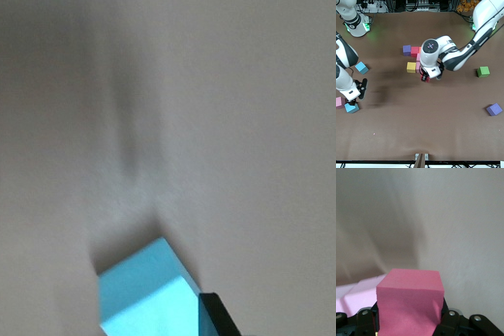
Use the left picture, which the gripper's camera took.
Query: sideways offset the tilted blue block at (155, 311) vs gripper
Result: Best guess: 0.037 meters to the right.
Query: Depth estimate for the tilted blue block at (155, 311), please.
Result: Roughly 0.228 meters from the viewpoint.
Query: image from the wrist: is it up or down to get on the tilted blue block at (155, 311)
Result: Shift down.
